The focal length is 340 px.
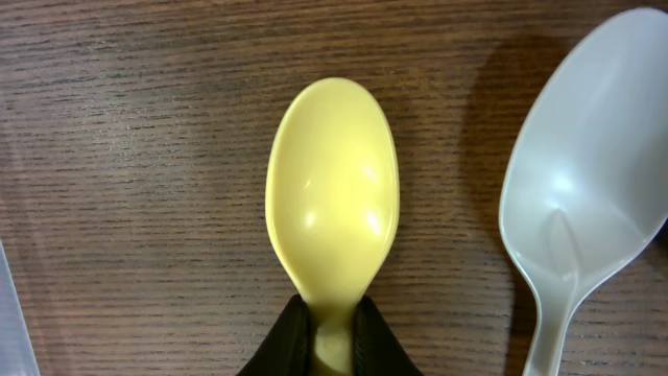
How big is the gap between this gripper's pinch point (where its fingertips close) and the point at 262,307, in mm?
21

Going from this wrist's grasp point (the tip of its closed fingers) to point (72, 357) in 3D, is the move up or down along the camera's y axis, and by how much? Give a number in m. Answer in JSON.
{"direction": "down", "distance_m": 0.021}

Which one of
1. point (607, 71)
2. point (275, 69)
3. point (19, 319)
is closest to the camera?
point (607, 71)

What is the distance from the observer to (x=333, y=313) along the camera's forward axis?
83mm

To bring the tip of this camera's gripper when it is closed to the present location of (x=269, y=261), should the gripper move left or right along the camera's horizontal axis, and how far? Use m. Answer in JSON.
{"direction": "left", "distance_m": 0.017}

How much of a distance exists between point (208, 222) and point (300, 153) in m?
0.036

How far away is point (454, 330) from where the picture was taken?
96mm

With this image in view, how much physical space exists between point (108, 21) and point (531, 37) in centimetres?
11.0

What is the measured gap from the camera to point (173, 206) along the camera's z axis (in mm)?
98

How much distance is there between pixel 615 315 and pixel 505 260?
3.4 cm

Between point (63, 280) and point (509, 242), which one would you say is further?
point (63, 280)

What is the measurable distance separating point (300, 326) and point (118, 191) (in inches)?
2.66

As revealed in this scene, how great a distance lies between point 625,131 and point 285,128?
0.247 feet

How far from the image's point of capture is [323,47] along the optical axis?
0.087 metres

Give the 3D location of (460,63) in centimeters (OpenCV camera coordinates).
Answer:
(3.3, -3.1, 8.4)

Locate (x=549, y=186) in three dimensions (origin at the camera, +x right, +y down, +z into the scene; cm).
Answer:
(5.1, 0.0, 7.8)

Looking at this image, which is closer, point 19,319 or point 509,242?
point 509,242

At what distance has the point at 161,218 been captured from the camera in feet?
0.324

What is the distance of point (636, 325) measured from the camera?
9.1 cm

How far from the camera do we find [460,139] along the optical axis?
3.44 inches

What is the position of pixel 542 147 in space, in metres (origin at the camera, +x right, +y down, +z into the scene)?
(0.047, -0.009, 0.075)

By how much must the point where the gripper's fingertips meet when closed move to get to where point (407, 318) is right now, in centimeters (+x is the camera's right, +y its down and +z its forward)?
(2.2, 0.3, 0.2)

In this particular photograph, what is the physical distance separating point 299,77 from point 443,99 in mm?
38

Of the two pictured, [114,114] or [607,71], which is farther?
[114,114]

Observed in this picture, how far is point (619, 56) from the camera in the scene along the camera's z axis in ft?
0.220

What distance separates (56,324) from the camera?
0.355 feet

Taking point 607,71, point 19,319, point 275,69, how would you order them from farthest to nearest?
point 19,319 → point 275,69 → point 607,71
